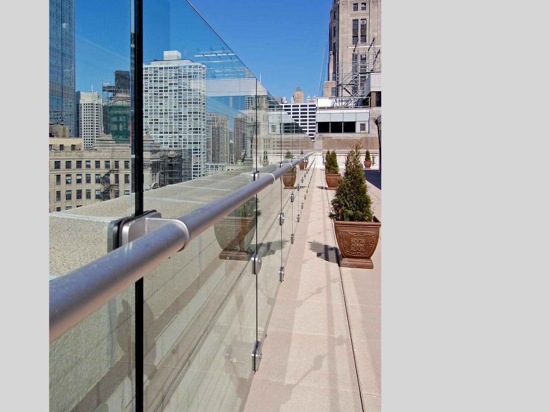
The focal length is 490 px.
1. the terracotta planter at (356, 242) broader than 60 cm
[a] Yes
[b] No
[b]
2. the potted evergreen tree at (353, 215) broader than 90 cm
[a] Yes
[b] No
[b]
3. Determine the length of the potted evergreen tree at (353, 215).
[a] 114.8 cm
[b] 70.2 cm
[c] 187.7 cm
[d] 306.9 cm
[a]
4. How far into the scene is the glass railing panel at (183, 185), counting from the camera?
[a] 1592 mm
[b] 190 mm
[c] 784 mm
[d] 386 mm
[a]
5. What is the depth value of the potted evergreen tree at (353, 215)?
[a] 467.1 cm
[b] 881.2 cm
[a]
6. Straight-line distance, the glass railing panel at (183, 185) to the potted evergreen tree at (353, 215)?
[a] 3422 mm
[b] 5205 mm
[a]
